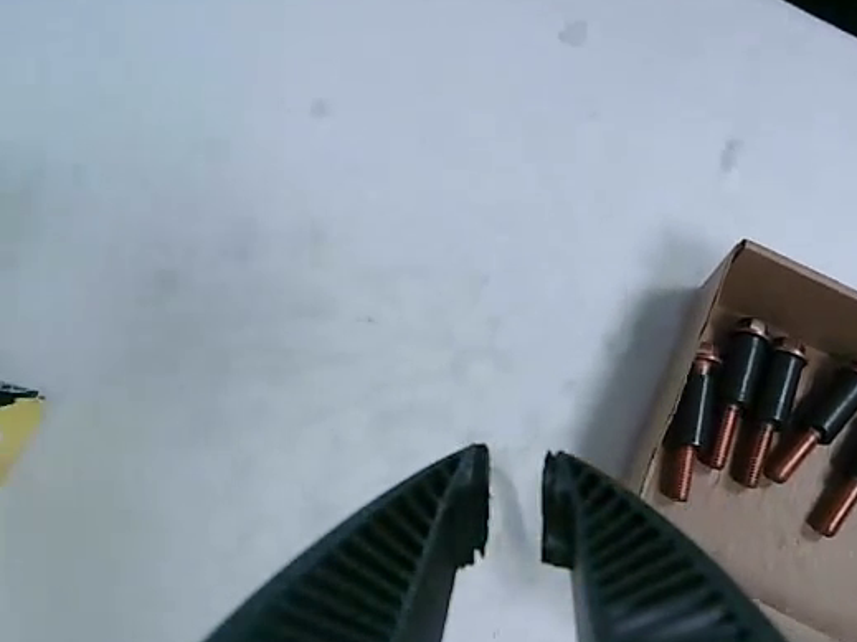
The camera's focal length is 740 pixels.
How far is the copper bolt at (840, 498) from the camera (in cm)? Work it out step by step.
Physical size ≈ 3.0 cm
Endpoints: (818, 532), (855, 477)
Size in the image = √((855 − 818)² + (532 − 477)²) = 66 px
Distance = focal length × physical size / size in the image = 740 × 3.0 / 66 = 33.6 cm
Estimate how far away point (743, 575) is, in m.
0.326
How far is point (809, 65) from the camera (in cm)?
42.1
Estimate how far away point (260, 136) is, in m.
0.362
